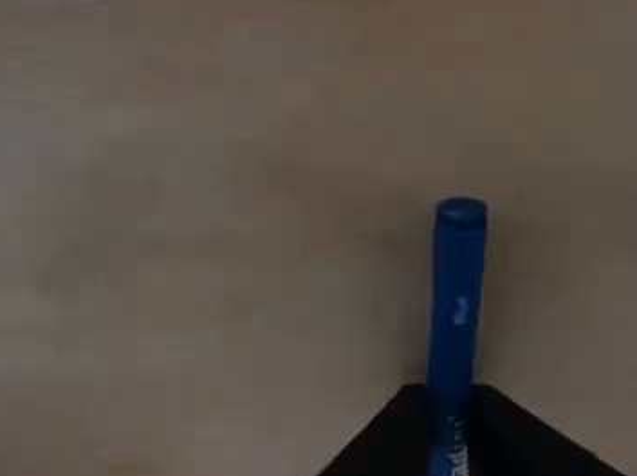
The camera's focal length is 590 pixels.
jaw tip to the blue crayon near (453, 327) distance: 0.9 in
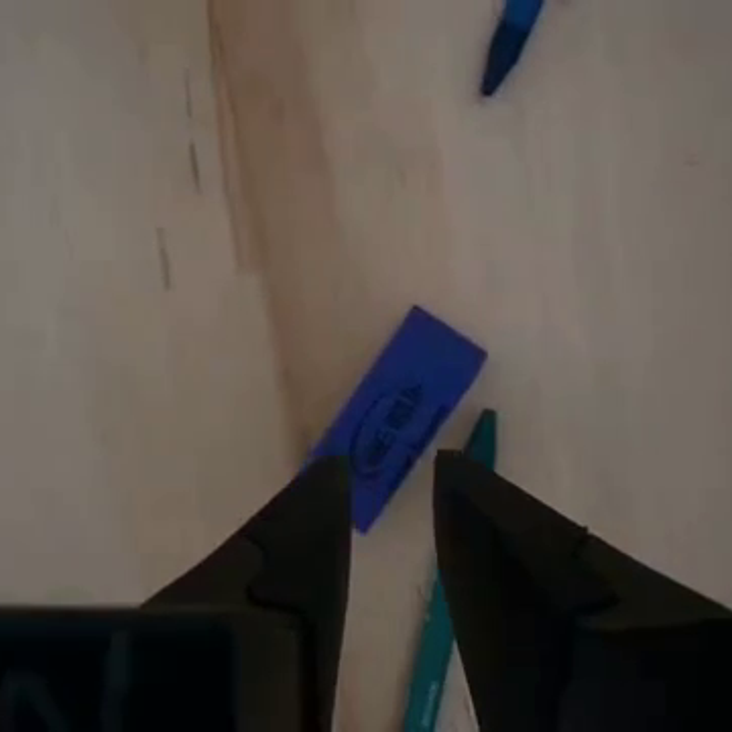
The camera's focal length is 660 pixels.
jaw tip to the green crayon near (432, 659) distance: 2.7 in
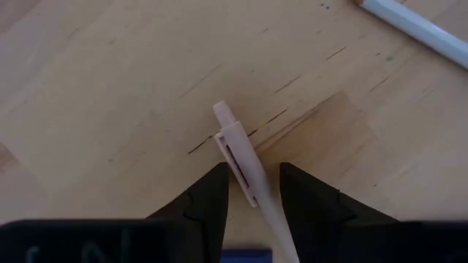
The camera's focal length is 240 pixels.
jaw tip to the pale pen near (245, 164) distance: 0.3 in
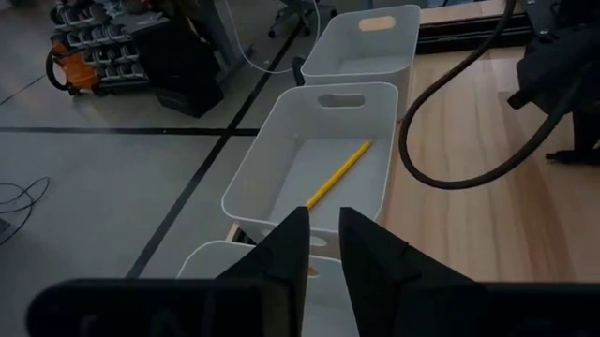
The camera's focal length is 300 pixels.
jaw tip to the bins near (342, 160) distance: 10.6 in
